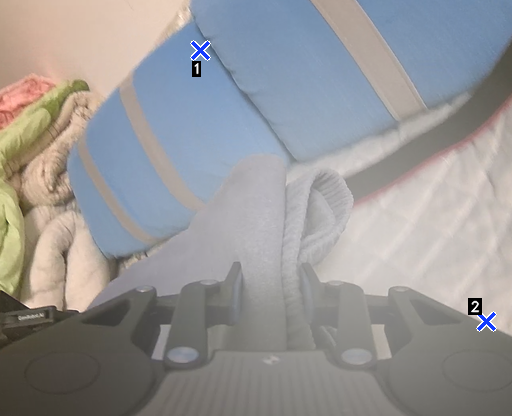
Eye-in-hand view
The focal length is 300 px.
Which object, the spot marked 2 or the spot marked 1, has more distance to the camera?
spot marked 1
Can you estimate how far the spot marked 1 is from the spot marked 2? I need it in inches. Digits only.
19.4
